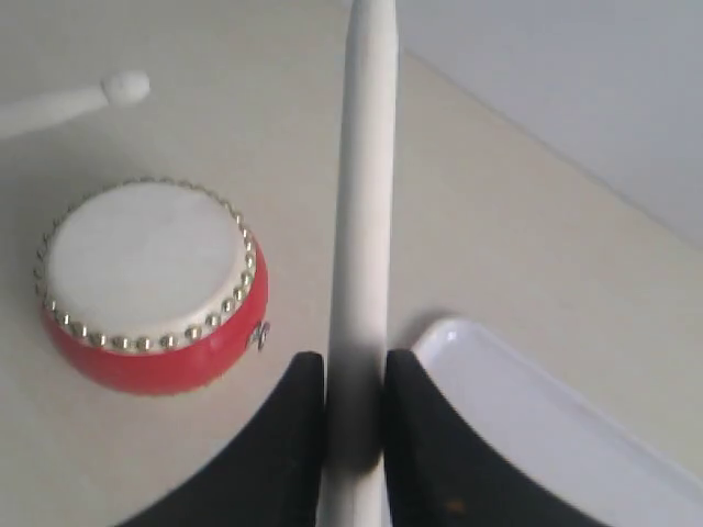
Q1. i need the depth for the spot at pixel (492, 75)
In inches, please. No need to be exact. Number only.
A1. 23

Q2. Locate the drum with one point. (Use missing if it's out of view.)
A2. (144, 286)

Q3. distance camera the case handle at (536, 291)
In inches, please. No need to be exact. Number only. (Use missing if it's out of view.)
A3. missing

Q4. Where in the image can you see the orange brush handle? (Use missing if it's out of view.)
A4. missing

